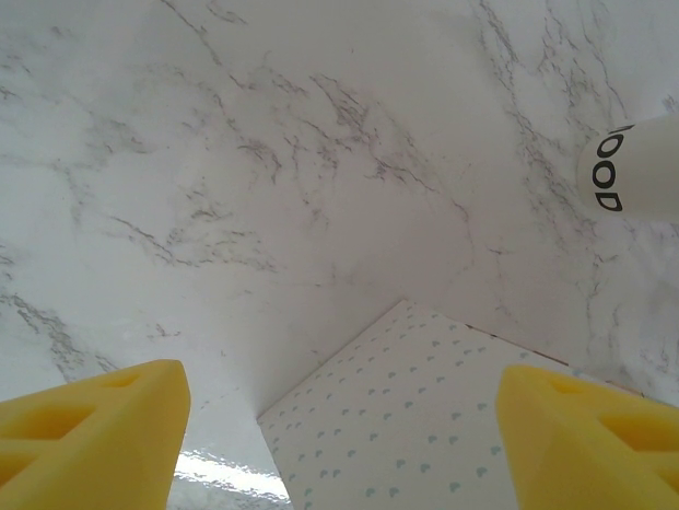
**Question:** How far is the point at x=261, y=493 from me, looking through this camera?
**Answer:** Roughly 23.9 cm.

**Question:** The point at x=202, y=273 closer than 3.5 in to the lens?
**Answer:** no

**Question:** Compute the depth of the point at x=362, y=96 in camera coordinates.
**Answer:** Looks like 24.1 cm.

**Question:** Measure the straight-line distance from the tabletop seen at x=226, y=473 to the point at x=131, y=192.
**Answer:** Approximately 15.5 cm.

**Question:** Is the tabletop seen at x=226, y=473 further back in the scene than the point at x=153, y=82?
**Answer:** yes

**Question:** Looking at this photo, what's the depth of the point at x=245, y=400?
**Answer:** Approximately 23.0 cm.

